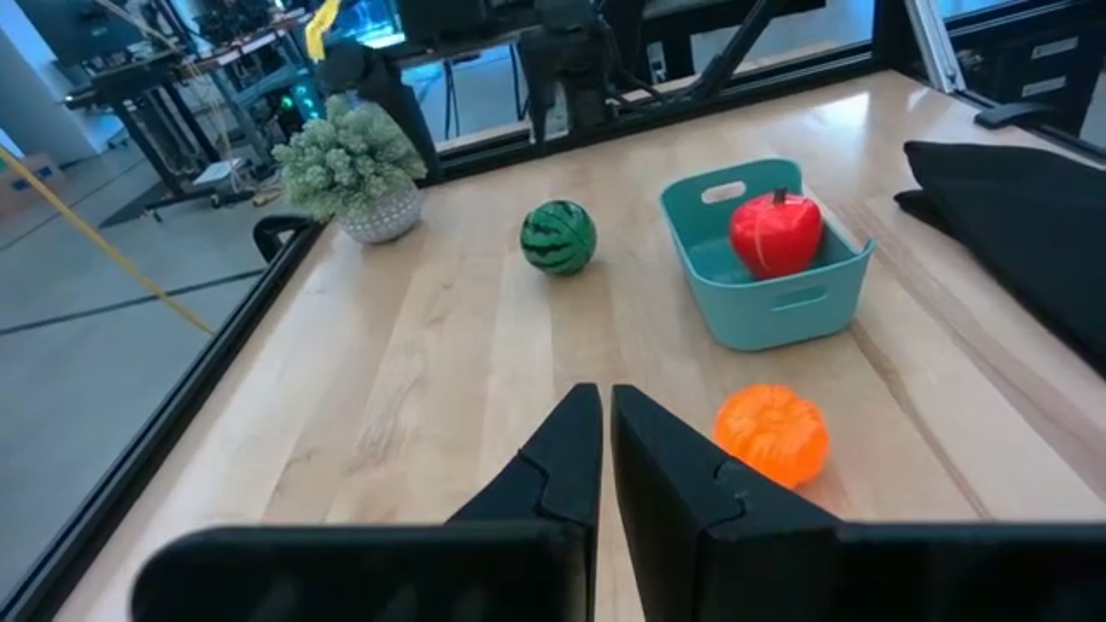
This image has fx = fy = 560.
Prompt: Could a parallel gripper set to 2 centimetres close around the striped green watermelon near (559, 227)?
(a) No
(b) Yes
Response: (a) No

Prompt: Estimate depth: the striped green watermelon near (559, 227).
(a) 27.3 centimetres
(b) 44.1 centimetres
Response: (b) 44.1 centimetres

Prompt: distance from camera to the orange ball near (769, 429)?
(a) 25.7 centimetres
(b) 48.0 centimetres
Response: (a) 25.7 centimetres

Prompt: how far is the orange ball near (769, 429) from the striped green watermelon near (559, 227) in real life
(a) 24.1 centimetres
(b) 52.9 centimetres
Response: (a) 24.1 centimetres

